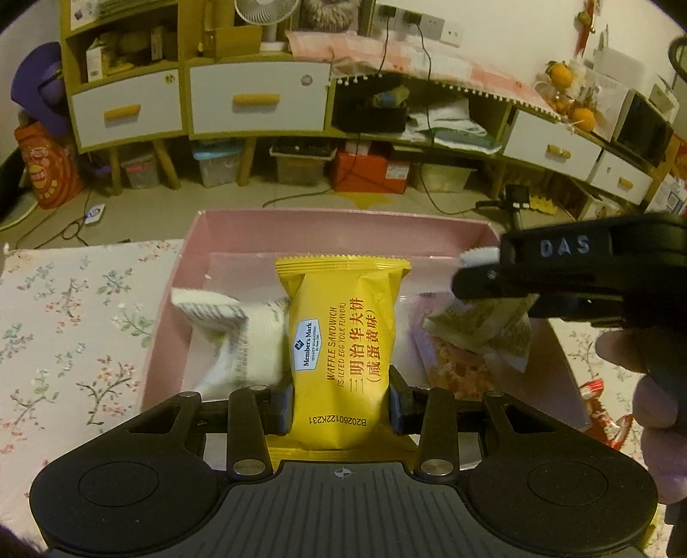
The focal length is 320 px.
Input: what's the real distance the yellow pack near (341, 338) to the pink box near (344, 222)
Measure in centimetres. Digits only.
Output: 14.6
Input: I'm trying to tell which is farther from the camera, the pink box near (344, 222) or the yellow pack near (341, 338).
Output: pink box
Input: Taking depth into account, what's the distance between the surface at (416, 339) and the surface at (324, 274), in centimetres? Digits only.
Output: 10.0
